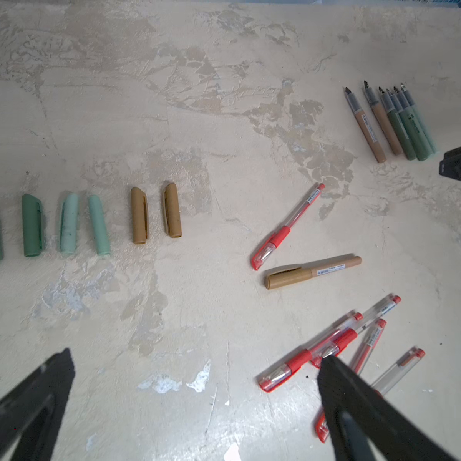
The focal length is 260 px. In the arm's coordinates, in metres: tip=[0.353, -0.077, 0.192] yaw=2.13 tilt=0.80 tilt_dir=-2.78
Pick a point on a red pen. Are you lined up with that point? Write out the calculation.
Red pen: pixel (285, 228)
Spot straight below the gripper: (155, 334)
Error right in the picture: about 0.151 m
Error up in the picture: about 0.111 m
Picture right, in the arm's axes = (cos(yaw), sin(yaw)) = (cos(2.13), sin(2.13)) = (-0.531, 0.848)
Picture up, in the arm's axes = (-sin(yaw), cos(yaw)) = (-0.848, -0.531)
Move = error right * picture right + error up * picture up = 0.151 * (-0.531, 0.848) + 0.111 * (-0.848, -0.531) = (-0.174, 0.069) m
New position = tip + move = (0.353, -0.077) + (-0.174, 0.069) = (0.179, -0.008) m
Distance to move = sqrt((-0.174)^2 + 0.069^2) = 0.187 m
Lined up (within 0.02 m)? 0.187 >= 0.02, so no
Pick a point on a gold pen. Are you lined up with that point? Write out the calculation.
Gold pen: pixel (311, 272)
Spot straight below the gripper: (155, 334)
Error right in the picture: about 0.180 m
Error up in the picture: about 0.062 m
Picture right, in the arm's axes = (cos(yaw), sin(yaw)) = (cos(2.13), sin(2.13)) = (-0.531, 0.848)
Picture up, in the arm's axes = (-sin(yaw), cos(yaw)) = (-0.848, -0.531)
Move = error right * picture right + error up * picture up = 0.180 * (-0.531, 0.848) + 0.062 * (-0.848, -0.531) = (-0.148, 0.120) m
New position = tip + move = (0.353, -0.077) + (-0.148, 0.120) = (0.205, 0.043) m
Distance to move = sqrt((-0.148)^2 + 0.120^2) = 0.191 m
Lined up (within 0.02 m)? 0.191 >= 0.02, so no
